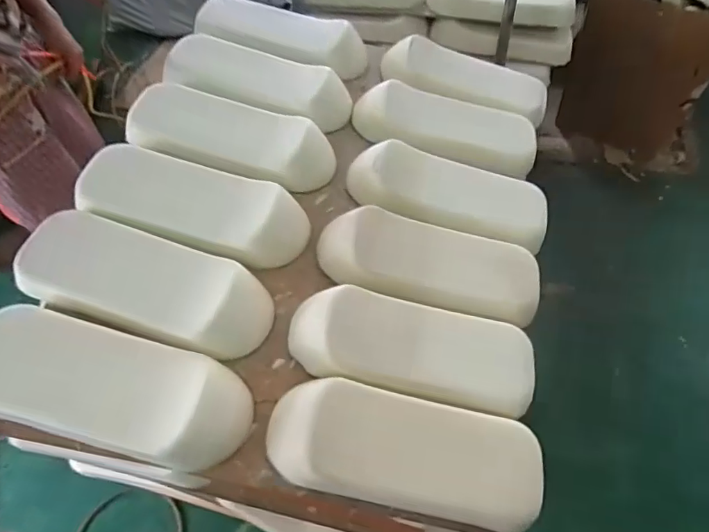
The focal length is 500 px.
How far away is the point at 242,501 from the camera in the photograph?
96.6 cm

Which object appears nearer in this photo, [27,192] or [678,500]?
[678,500]

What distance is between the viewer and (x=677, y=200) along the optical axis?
1.890m

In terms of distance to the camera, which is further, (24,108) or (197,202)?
(24,108)

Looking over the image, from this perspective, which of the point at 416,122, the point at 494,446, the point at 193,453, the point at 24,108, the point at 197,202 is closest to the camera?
the point at 193,453

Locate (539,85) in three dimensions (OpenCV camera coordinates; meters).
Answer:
(0.464, -0.453, 1.237)

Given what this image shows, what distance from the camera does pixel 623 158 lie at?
202.7cm

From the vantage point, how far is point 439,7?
1525 mm

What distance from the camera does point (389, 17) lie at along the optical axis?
60.09 inches

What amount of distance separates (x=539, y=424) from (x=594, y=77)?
1393mm

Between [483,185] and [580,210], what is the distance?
4.099 feet

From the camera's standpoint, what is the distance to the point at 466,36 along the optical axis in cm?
156.4

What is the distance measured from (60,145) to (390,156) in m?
0.925

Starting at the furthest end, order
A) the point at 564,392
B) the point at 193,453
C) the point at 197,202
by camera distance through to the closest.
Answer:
the point at 564,392
the point at 197,202
the point at 193,453

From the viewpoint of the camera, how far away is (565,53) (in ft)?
4.856

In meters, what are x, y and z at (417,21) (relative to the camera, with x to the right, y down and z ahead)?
(0.197, -0.755, 1.548)

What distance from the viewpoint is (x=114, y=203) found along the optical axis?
92.5 centimetres

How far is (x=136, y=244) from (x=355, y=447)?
0.656 m

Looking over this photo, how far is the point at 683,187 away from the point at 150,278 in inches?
77.68

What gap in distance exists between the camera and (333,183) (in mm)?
1063

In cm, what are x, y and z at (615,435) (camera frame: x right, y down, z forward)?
(69.6, 45.3, 130.0)

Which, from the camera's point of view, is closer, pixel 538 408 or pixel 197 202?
pixel 197 202

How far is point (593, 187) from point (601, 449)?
3.622 ft
